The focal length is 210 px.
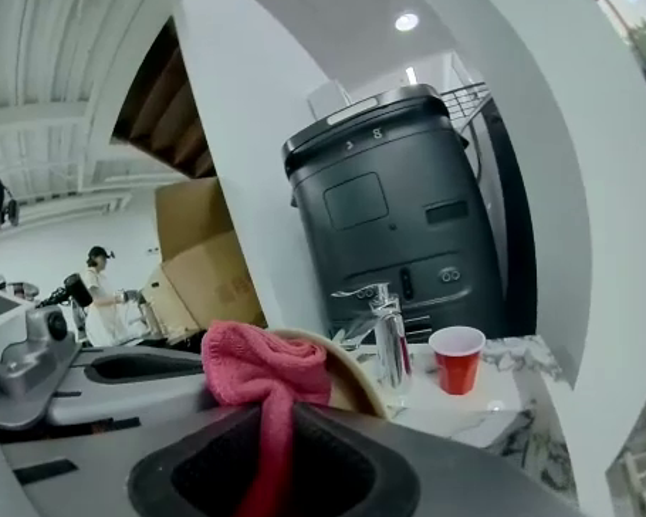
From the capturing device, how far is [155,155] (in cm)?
185.1

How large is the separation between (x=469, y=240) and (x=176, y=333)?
1036 mm

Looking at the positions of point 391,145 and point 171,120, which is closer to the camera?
point 391,145

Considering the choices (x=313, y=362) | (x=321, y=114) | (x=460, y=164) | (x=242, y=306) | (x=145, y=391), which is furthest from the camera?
(x=321, y=114)

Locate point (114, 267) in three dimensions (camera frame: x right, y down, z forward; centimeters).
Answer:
(-287.5, 0.1, 214.0)

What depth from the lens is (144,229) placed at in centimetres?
262.0

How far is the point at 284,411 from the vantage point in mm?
86

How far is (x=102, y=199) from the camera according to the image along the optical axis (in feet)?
6.334

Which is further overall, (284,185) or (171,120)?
(171,120)

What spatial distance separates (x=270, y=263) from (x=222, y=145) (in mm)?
508

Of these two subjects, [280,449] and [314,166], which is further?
[314,166]

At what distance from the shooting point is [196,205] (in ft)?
2.335

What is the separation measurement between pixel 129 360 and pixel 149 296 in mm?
916

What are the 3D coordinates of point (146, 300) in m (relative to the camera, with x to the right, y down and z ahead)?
(-0.891, 0.186, 0.847)

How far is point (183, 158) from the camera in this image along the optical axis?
1.987 metres

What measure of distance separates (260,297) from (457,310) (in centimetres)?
65.9

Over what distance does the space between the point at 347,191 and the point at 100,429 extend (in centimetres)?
63.7

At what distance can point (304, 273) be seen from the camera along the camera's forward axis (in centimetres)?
93.6

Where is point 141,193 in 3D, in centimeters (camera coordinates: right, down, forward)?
(-260.7, -109.2, 247.9)

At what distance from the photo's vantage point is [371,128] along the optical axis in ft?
1.833

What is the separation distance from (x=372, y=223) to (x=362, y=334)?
412 millimetres

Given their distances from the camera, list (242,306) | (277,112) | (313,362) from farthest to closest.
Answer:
1. (277,112)
2. (242,306)
3. (313,362)

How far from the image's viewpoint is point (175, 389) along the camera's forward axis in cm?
7.2
